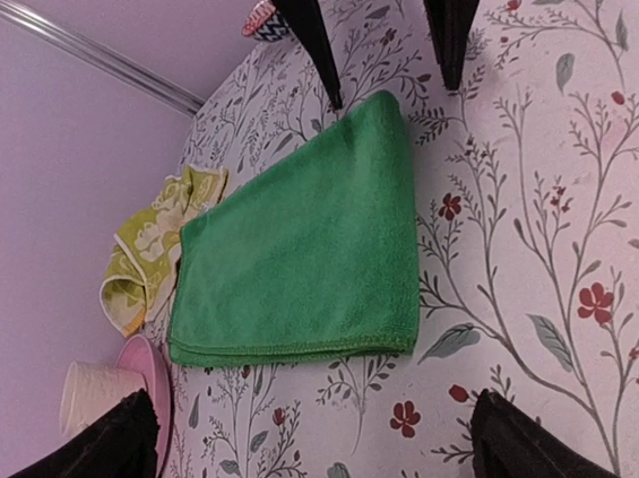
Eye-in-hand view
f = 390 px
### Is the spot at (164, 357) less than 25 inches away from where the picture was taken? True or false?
true

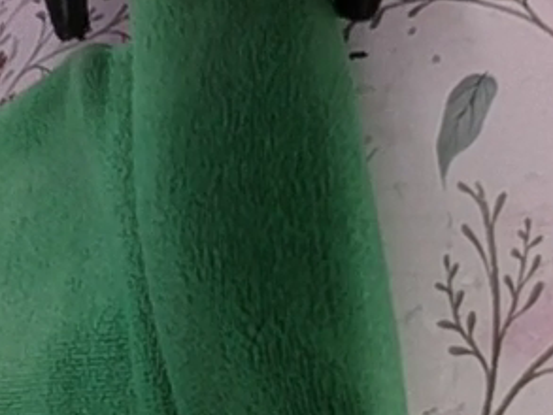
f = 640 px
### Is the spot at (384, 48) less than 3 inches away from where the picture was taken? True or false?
false

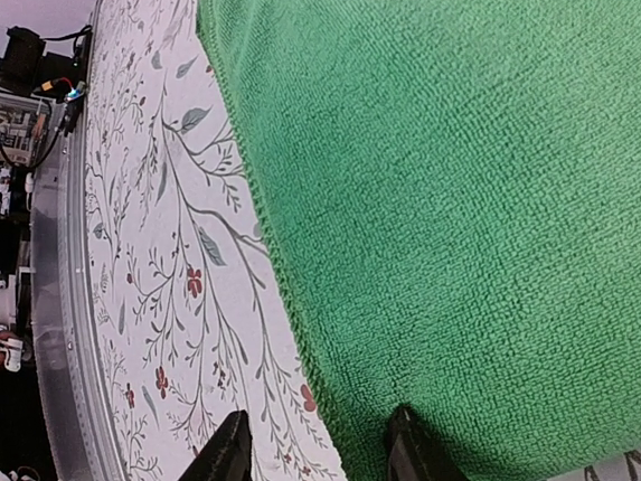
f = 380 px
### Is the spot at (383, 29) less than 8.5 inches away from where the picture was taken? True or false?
true

